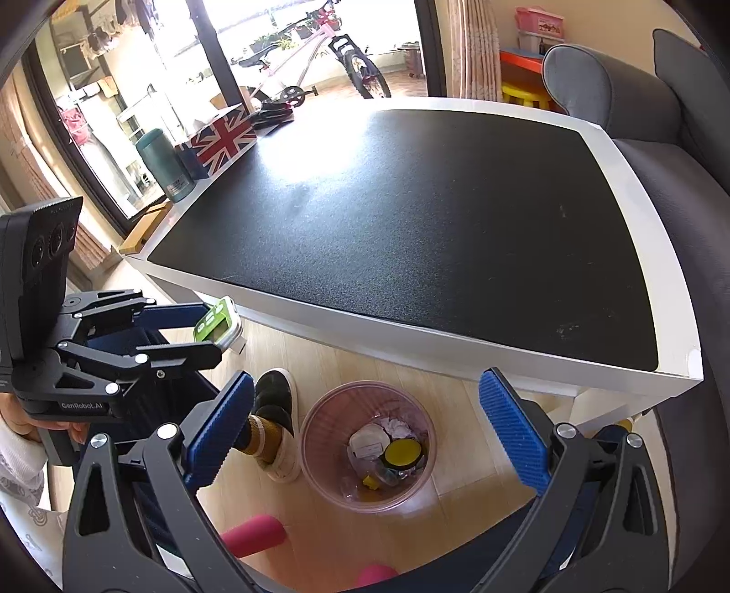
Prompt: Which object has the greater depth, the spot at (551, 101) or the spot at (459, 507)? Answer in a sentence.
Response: Between the spot at (459, 507) and the spot at (551, 101), the one that lies farther from the camera is the spot at (551, 101).

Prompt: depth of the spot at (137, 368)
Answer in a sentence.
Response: Judging by eye, the spot at (137, 368) is 4.1 inches from the camera.

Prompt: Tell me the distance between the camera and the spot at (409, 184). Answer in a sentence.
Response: From where the picture was taken, the spot at (409, 184) is about 11.8 inches away.

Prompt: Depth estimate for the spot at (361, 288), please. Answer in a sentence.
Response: The spot at (361, 288) is at a depth of 9.1 inches.

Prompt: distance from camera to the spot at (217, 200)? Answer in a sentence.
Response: The depth of the spot at (217, 200) is 15.4 inches.

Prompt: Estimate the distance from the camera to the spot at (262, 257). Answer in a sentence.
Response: The spot at (262, 257) is at a depth of 11.0 inches.

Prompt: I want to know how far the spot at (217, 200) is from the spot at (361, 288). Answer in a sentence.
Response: The spot at (217, 200) and the spot at (361, 288) are 12.7 inches apart.

